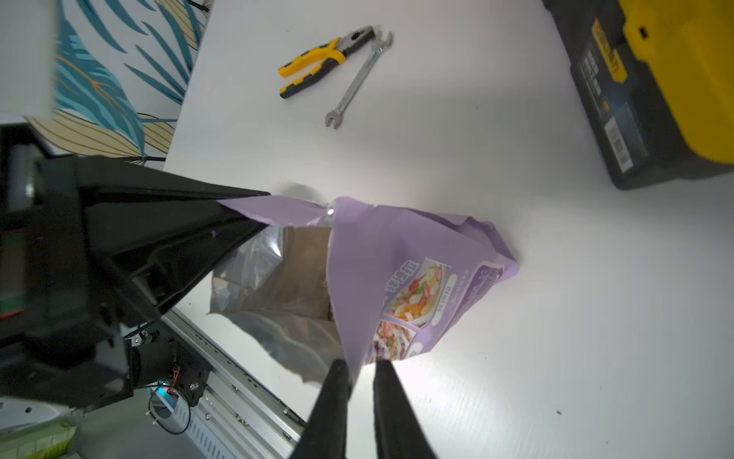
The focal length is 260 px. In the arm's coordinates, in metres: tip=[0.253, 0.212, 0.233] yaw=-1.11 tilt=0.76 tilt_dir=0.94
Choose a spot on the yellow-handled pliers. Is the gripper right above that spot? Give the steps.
Yellow-handled pliers: at (332, 53)
Spot straight below the gripper: (362, 373)
Offset right in the picture ≈ -0.137 m
Offset up in the picture ≈ 0.347 m
Picture right, in the arm's axes = (cos(yaw), sin(yaw)) = (cos(-1.11), sin(-1.11)) = (0.445, -0.896)
Picture up, in the arm's axes = (-sin(yaw), cos(yaw)) = (0.896, 0.445)
Move = offset right · picture right + offset up · picture up = -0.137 · (0.445, -0.896) + 0.347 · (0.896, 0.445) = (0.250, 0.277) m
New position = tip + move = (0.253, 0.212) + (0.250, 0.277) = (0.503, 0.489) m
Length of the move = √(0.250² + 0.277²) = 0.373 m
Lined up (within 0.02 m)? 0.373 ≥ 0.02, so no
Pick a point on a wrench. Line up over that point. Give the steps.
Wrench: at (380, 45)
Spot straight below the gripper: (362, 373)
Offset right in the picture ≈ -0.063 m (measured in the arm's xy plane; from this camera angle, the point appears right of the landing spot)
Offset up in the picture ≈ 0.341 m
Picture right, in the arm's axes = (cos(yaw), sin(yaw)) = (cos(-1.11), sin(-1.11)) = (0.445, -0.896)
Picture up, in the arm's axes = (-sin(yaw), cos(yaw)) = (0.896, 0.445)
Move = offset right · picture right + offset up · picture up = -0.063 · (0.445, -0.896) + 0.341 · (0.896, 0.445) = (0.278, 0.208) m
New position = tip + move = (0.253, 0.212) + (0.278, 0.208) = (0.531, 0.420) m
Length of the move = √(0.278² + 0.208²) = 0.347 m
Lined up already (within 0.02 m)? 0.347 ≥ 0.02, so no
